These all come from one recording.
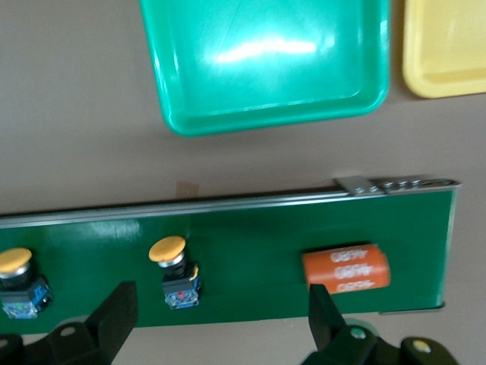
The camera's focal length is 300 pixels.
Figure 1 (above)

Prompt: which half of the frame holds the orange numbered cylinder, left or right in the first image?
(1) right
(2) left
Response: 1

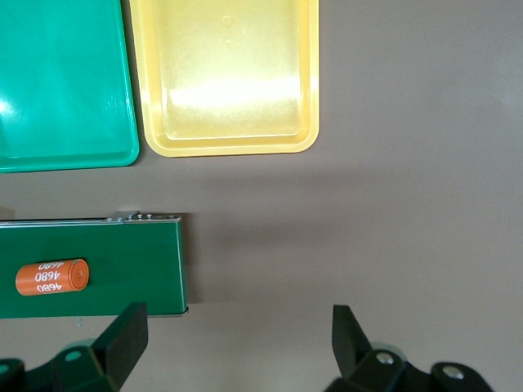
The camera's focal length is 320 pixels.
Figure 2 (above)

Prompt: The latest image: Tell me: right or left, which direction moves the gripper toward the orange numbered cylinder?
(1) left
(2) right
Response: 1

